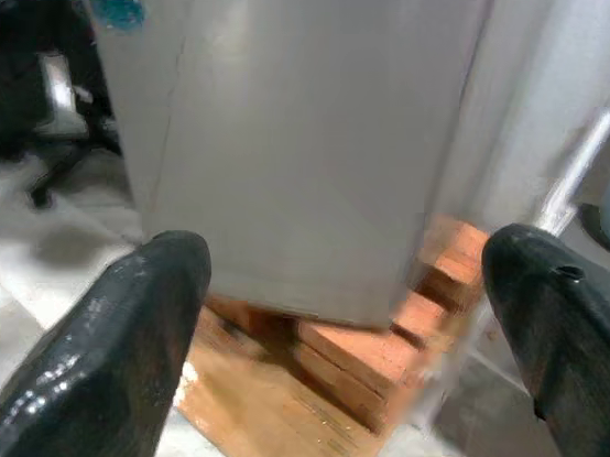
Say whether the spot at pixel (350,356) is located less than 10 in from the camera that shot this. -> nope
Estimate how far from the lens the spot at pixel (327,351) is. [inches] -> 31.3
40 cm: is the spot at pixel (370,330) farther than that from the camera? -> yep
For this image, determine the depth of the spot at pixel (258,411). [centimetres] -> 84.1
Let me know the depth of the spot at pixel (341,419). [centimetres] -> 83.7
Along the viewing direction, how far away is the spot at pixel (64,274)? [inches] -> 42.0
